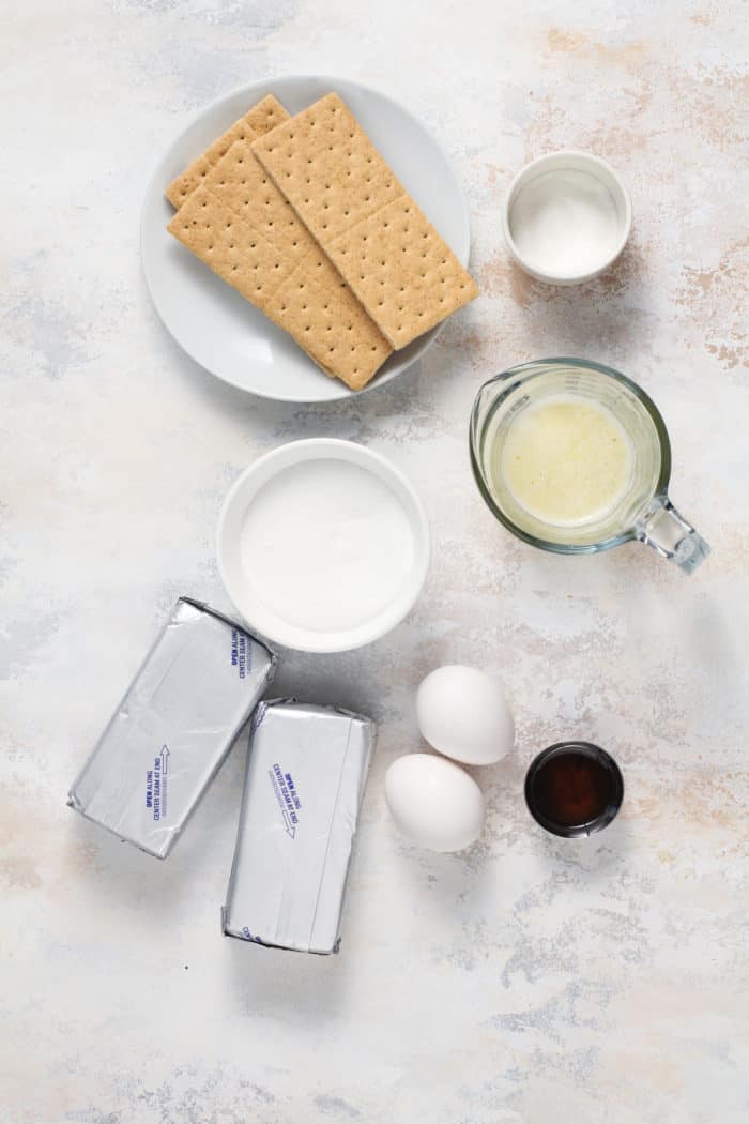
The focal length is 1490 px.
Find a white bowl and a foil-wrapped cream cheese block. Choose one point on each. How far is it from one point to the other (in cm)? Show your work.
White bowl: at (240, 557), depth ≈ 84.8 cm
Foil-wrapped cream cheese block: at (296, 825), depth ≈ 86.1 cm
Gap across the image ≈ 15.9 cm
Depth gap = 86.1 − 84.8 = 1.3 cm
Total distance = √(gap across the image² + depth gap²) = √(15.9² + 1.3²) = 16.0 cm
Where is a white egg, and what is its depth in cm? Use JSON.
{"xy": [465, 715], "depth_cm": 83.0}
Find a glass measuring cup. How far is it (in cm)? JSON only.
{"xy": [632, 498], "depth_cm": 82.5}
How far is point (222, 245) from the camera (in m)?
0.852
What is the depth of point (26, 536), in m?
0.905
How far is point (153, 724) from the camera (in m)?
0.861
